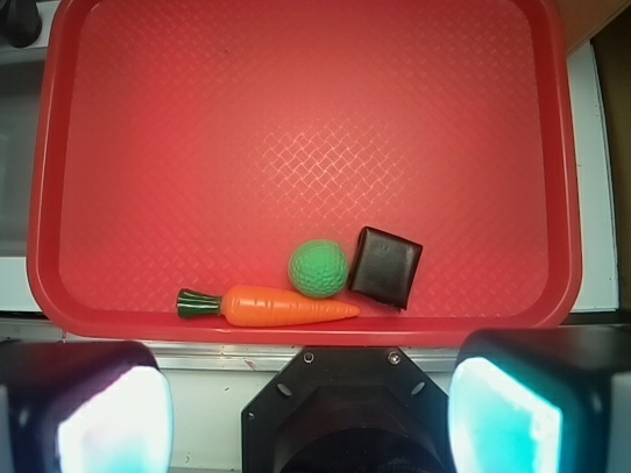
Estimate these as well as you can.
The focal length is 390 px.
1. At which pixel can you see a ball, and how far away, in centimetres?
(320, 269), 26.6 centimetres
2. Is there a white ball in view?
no
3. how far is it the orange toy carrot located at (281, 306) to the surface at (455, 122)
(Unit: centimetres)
19.9
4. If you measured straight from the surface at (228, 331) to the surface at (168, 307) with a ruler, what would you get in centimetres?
5.6
